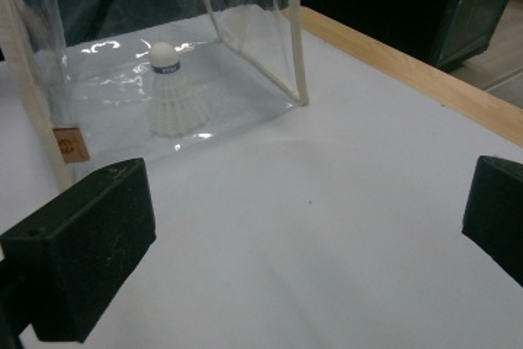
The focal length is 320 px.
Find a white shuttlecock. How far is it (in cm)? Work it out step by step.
Location: (180, 115)
Edges: (178, 60), (178, 134)
Apparent span = 134 - 60 = 74 px
Physical span ≈ 7.0 cm
Distance from the camera = focal length × physical span / apparent span = 320 × 7.0 / 74 = 30.3 cm
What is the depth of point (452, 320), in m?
0.191
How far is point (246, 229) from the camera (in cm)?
23.8
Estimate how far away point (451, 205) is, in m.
0.251
